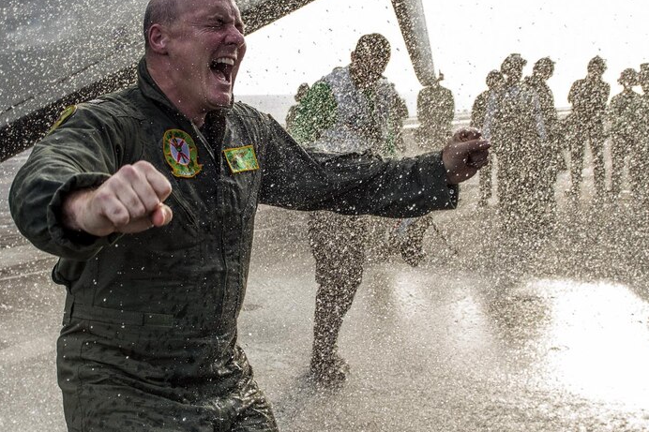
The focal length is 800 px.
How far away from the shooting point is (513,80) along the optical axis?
308 inches

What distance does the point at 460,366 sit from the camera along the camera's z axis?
4.26m

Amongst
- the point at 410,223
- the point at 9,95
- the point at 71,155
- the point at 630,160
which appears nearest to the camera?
the point at 71,155

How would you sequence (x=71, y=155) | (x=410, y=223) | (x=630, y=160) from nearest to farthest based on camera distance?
(x=71, y=155)
(x=410, y=223)
(x=630, y=160)

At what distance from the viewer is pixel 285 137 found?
7.24 ft

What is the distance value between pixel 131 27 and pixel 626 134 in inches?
212

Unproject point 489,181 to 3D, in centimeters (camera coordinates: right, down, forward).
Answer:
(208, -44, 994)

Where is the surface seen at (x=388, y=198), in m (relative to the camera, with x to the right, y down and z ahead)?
(0.18, -0.05, 2.23)

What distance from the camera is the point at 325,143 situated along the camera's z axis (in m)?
4.35

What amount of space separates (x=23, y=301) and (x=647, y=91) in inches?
245

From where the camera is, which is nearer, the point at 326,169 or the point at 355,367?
the point at 326,169

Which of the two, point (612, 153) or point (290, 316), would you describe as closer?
point (290, 316)

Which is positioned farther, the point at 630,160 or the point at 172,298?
the point at 630,160

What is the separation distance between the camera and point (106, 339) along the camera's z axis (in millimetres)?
1734

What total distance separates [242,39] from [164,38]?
18cm

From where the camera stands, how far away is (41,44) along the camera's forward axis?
533 cm

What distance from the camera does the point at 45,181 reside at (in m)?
1.40

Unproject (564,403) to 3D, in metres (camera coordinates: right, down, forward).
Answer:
(1.10, 0.86, 3.64)

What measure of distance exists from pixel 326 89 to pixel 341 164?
2161 mm

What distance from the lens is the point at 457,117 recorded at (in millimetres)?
54996

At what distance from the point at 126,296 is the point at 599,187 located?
27.2ft

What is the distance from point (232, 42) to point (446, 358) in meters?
2.96

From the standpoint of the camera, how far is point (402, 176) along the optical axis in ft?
7.35
